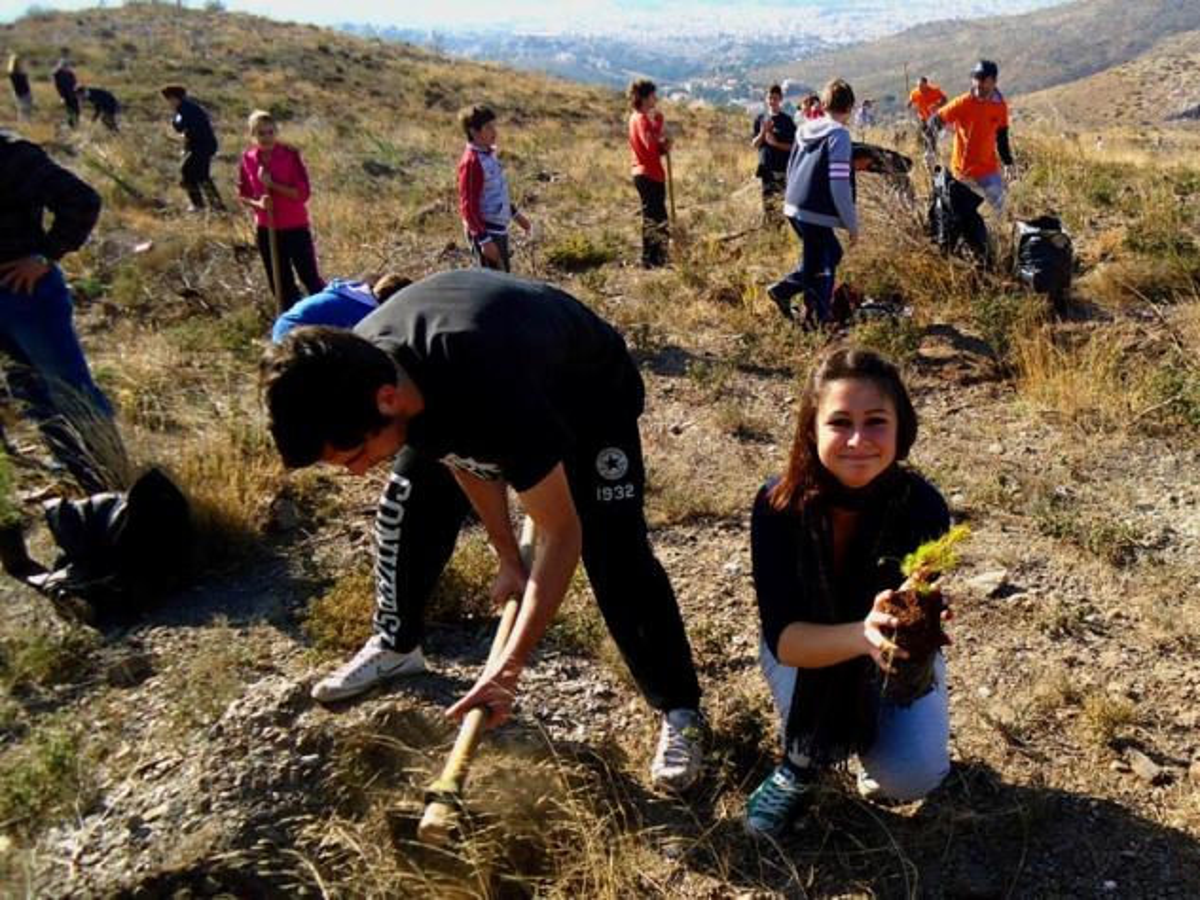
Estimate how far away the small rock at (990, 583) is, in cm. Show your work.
Edges: (971, 591), (1008, 573)
Actual size: about 15.3 cm
Size in the image = sqrt((1008 - 971)^2 + (591 - 573)^2) = 41 px
Focal length: about 890 px
Depth = focal length * actual size / size in the image = 890 * 15.3 / 41 = 332.1 cm
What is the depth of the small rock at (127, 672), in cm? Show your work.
Edges: (105, 672), (155, 672)
Actual size: about 17.0 cm
Size in the image = 155 - 105 = 50 px
Depth = focal length * actual size / size in the image = 890 * 17.0 / 50 = 302.6 cm
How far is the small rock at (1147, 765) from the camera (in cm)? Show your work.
Edges: (1123, 750), (1165, 781)
Actual size: about 14.5 cm
Size in the image = sqrt((1165 - 1123)^2 + (781 - 750)^2) = 52 px
Depth = focal length * actual size / size in the image = 890 * 14.5 / 52 = 248.2 cm
